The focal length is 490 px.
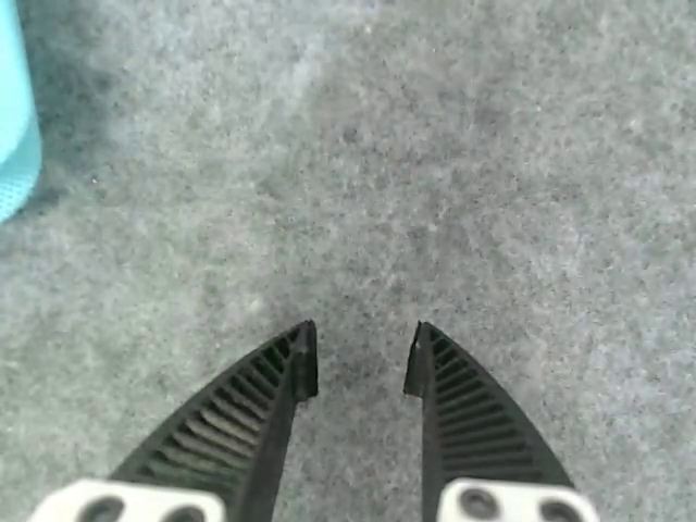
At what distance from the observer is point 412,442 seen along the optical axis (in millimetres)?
135

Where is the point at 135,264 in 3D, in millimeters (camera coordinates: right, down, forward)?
(-55, 2, 131)

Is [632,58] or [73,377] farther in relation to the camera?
[632,58]

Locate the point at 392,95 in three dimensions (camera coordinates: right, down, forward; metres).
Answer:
(0.014, -0.046, 0.142)

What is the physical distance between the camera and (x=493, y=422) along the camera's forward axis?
94mm

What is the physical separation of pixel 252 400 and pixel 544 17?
0.449 feet

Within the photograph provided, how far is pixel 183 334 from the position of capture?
131 millimetres

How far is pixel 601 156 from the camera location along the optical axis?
0.147 meters

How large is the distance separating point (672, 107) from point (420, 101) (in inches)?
3.10

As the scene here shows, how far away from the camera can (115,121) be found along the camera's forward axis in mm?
134

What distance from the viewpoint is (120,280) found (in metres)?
0.131

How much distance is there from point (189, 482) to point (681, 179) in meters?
0.156

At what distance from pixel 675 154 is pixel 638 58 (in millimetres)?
32

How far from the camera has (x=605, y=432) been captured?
0.141 meters

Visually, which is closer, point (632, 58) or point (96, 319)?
point (96, 319)

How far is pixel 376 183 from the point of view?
0.140 metres

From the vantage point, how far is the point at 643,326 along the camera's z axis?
0.475ft

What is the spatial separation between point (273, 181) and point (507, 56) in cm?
7.9

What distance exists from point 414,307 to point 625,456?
2.93 inches

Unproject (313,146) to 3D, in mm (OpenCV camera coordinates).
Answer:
(-8, -31, 139)
